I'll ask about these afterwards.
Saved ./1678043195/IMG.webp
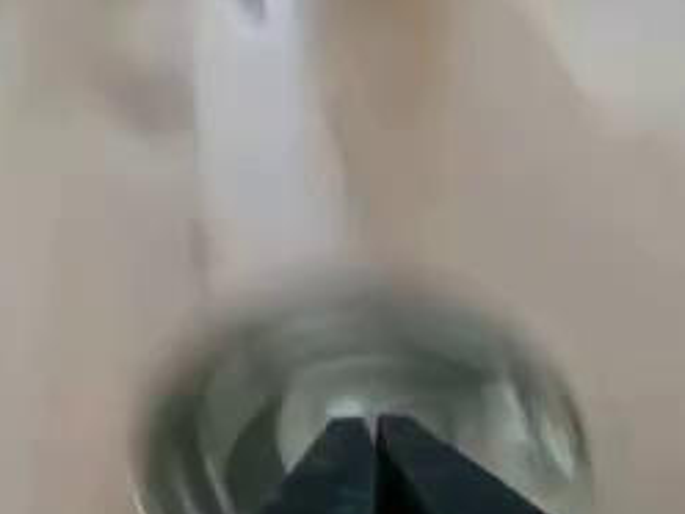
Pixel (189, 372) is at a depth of 23.7 cm.
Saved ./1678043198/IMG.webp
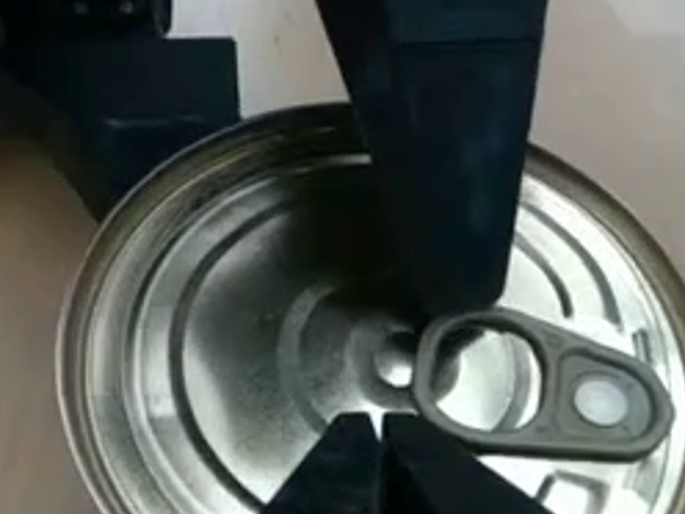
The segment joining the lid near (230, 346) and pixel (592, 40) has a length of 14.2 cm.
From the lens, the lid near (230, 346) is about 11.7 cm away.
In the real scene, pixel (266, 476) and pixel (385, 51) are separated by 5.4 cm, point to point.
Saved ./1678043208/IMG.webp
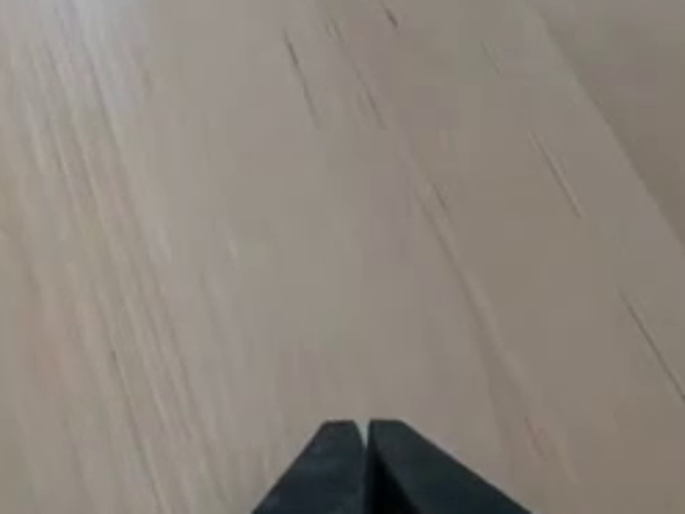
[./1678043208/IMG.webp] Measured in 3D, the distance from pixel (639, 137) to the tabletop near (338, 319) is 8.1 cm.
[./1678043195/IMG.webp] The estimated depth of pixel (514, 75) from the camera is 34.8 cm.
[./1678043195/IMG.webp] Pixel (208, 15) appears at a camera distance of 39.6 cm.
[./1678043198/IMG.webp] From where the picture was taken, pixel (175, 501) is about 10.4 cm away.
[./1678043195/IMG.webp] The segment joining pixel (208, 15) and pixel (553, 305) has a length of 21.9 cm.
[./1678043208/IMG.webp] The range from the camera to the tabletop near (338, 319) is 13.6 cm.
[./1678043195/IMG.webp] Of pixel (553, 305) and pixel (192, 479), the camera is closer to pixel (192, 479).
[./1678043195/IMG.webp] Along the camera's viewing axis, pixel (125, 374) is 23.9 cm out.
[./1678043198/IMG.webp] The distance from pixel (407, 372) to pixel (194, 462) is 3.1 cm.
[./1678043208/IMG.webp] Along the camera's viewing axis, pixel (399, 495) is 8.4 cm out.
